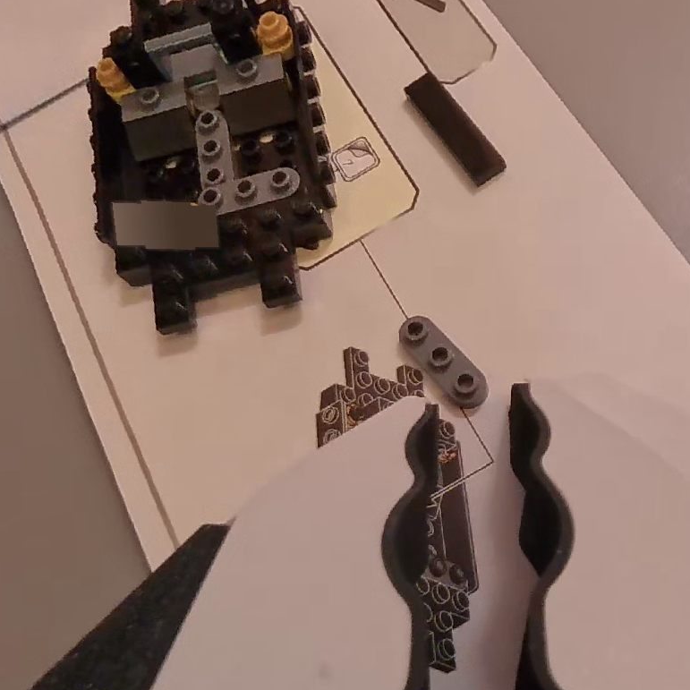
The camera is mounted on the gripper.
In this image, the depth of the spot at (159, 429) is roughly 17 cm.
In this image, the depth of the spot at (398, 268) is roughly 17 cm.
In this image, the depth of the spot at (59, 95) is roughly 22 cm.
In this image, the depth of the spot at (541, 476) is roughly 10 cm.
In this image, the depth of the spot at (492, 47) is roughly 18 cm.
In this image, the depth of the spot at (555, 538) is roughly 9 cm.
